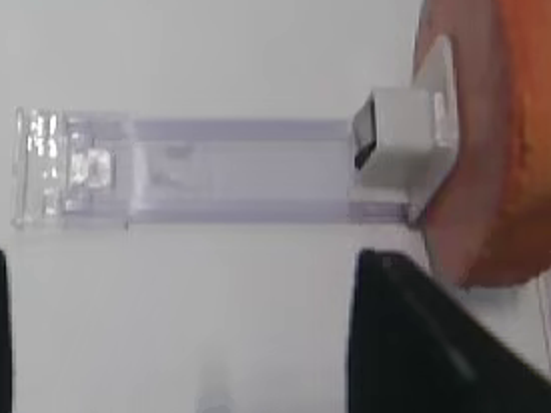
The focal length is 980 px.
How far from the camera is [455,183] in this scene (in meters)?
0.27

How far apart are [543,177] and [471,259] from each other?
36 mm

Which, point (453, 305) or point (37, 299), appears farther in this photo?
point (37, 299)

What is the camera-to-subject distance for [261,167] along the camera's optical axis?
1.041 ft

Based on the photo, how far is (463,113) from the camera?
10.27 inches

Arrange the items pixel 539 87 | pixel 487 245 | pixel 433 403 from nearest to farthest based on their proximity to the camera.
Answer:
pixel 433 403 → pixel 539 87 → pixel 487 245

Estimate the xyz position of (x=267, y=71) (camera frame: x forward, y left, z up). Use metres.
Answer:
(0.328, 0.002, 0.045)

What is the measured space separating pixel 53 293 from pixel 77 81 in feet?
0.23

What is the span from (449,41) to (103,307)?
12.9 cm

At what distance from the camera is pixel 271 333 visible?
30.3 centimetres

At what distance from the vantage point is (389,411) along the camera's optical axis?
0.350 feet

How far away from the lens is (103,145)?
12.39 inches

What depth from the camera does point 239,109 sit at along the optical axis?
1.058 feet

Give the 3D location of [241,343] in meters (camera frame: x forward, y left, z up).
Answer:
(0.301, 0.010, -0.040)

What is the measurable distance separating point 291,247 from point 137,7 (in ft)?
0.32

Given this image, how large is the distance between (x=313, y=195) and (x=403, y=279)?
205 mm

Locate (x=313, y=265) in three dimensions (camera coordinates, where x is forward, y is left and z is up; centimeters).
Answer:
(31.0, -1.1, -1.8)

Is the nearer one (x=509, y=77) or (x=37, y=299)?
(x=509, y=77)

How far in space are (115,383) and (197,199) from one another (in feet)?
0.20

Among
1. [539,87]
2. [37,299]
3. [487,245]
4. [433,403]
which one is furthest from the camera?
[37,299]

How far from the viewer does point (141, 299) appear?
303 mm

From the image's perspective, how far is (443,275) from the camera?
0.29m

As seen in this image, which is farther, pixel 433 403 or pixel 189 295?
pixel 189 295
